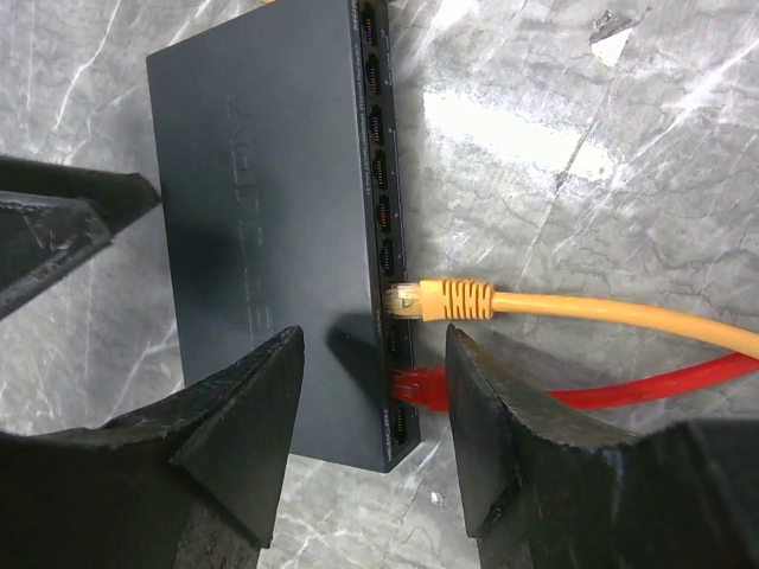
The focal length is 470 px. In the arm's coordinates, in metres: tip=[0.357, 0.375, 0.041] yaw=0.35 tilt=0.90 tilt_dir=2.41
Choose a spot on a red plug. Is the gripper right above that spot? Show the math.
Red plug: pixel (418, 385)
Going straight down, the gripper lands at: (372, 339)
Gap right in the picture ~ 0.013 m
Gap up in the picture ~ -0.015 m
Picture right, in the arm's axes = (cos(yaw), sin(yaw)) = (cos(0.35), sin(0.35)) = (0.939, 0.343)
Picture up, in the arm's axes = (-sin(yaw), cos(yaw)) = (-0.343, 0.939)
Move = gap right * picture right + gap up * picture up = 0.013 * (0.939, 0.343) + (-0.015) * (-0.343, 0.939) = (0.017, -0.010) m
Goal = tip + move = (0.357, 0.375) + (0.017, -0.010) = (0.374, 0.365) m
Distance to move = sqrt(0.017**2 + (-0.010)**2) = 0.01972 m
Lined up (within 0.02 m)? 0.01972 < 0.02, so yes
